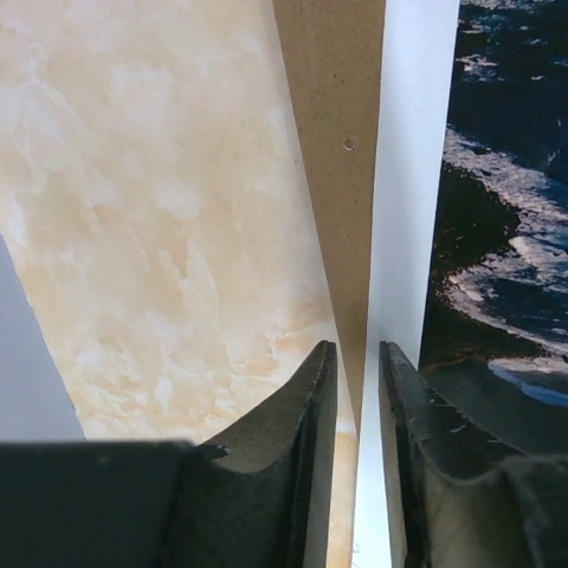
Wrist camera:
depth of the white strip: 11.5 centimetres
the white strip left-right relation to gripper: right
